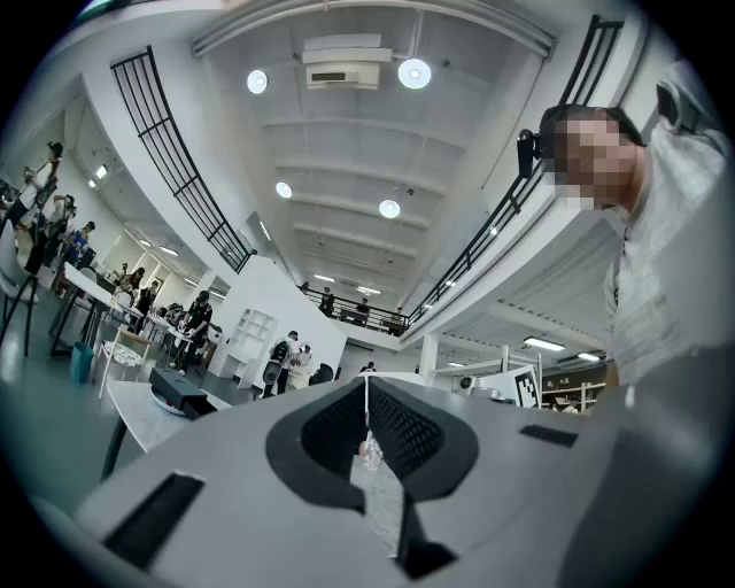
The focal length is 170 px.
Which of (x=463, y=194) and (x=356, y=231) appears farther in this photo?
(x=356, y=231)

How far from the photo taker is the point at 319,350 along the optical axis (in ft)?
13.278

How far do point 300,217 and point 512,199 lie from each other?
6.984m

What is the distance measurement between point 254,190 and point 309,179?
5.938 feet

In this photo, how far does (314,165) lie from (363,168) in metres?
1.508

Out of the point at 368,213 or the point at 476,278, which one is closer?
the point at 476,278

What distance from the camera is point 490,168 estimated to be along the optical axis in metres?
2.417

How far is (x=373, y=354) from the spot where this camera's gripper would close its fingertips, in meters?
6.334

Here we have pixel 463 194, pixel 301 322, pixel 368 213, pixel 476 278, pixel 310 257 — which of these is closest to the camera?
pixel 476 278

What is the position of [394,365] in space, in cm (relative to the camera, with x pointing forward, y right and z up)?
(595.5, 101.4, -266.6)

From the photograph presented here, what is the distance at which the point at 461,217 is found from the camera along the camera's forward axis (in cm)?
365.3

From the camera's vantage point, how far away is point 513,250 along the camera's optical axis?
143.8 centimetres

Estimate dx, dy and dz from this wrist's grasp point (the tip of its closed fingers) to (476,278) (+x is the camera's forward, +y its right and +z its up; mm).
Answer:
(1913, 1409, 234)

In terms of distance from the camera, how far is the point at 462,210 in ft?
11.546

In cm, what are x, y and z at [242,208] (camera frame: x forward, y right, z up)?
(427.6, -372.4, 253.8)

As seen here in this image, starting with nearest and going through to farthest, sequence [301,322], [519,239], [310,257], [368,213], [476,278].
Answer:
[519,239] → [476,278] → [301,322] → [368,213] → [310,257]

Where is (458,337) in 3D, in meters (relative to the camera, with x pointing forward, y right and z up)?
(3.873, 2.254, -1.094)

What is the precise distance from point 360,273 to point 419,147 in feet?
19.594

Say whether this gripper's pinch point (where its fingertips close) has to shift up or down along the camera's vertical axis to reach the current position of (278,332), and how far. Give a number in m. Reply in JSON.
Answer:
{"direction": "down", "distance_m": 0.961}

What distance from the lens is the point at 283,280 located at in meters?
4.677

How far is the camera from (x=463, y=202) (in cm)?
338.1

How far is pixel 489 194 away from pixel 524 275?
2084 mm

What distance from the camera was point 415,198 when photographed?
475.6 cm

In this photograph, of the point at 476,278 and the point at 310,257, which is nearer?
the point at 476,278

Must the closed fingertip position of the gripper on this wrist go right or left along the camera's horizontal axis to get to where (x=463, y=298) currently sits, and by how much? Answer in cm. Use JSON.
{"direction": "right", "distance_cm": 140.5}

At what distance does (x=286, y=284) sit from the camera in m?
4.640

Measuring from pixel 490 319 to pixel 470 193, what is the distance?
2.676 m
